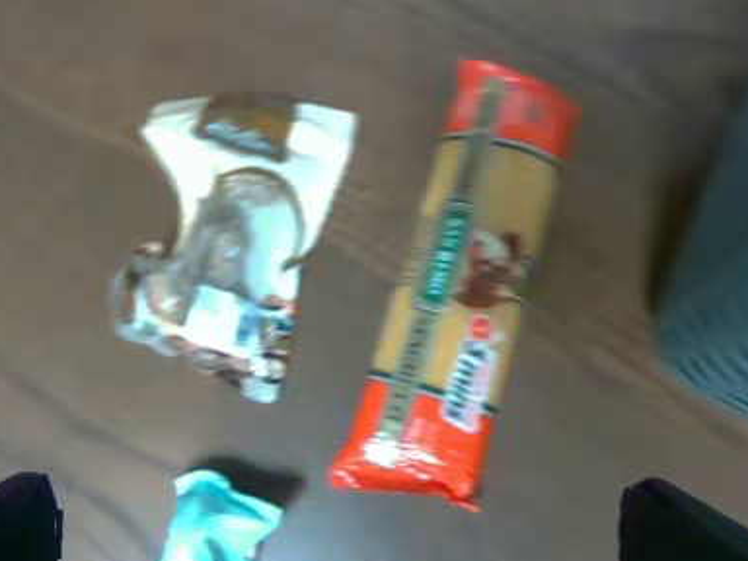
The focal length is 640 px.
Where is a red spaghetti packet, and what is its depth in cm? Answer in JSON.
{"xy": [413, 452], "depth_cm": 39.9}
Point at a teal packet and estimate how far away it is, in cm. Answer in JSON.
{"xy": [223, 523], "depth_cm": 38.3}
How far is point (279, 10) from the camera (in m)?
0.529
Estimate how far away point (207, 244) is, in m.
0.440
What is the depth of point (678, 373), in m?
0.403
